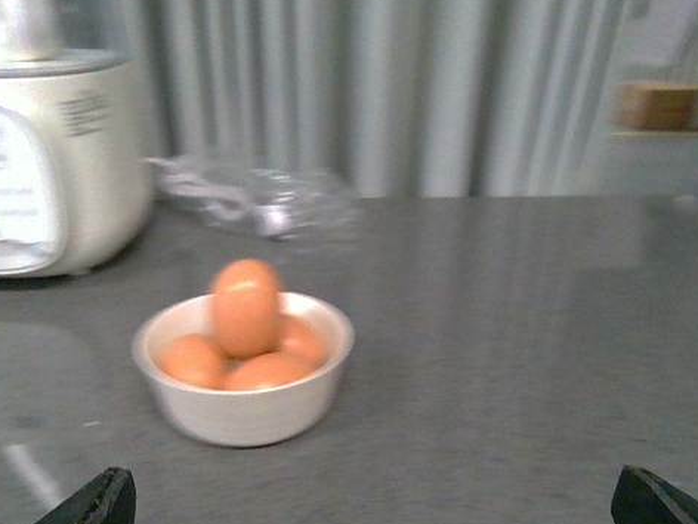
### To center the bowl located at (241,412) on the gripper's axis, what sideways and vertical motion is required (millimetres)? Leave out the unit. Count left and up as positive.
46, -104

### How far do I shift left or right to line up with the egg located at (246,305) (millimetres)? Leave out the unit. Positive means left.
47

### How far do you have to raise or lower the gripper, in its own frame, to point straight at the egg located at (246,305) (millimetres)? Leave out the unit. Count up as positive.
-68

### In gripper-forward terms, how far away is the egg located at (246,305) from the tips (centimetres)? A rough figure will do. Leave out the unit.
21

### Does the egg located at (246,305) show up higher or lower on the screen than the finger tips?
higher

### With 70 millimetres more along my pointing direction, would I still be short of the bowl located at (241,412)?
yes

